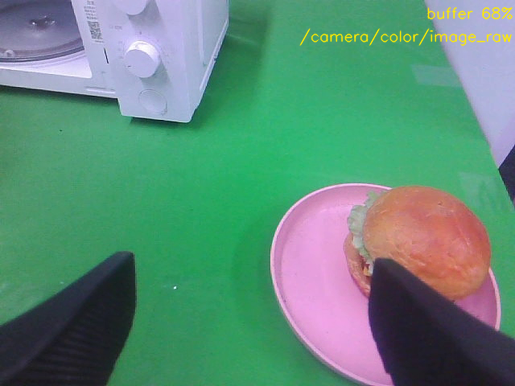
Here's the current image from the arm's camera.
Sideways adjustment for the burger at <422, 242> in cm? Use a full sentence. The side offset from the fingertips to the burger at <422, 242> works out to 13.1 cm to the right.
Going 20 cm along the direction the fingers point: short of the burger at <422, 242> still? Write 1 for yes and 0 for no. 0
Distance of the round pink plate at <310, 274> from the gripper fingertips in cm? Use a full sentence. The gap between the jaw tips and the round pink plate at <310, 274> is about 27.7 cm.
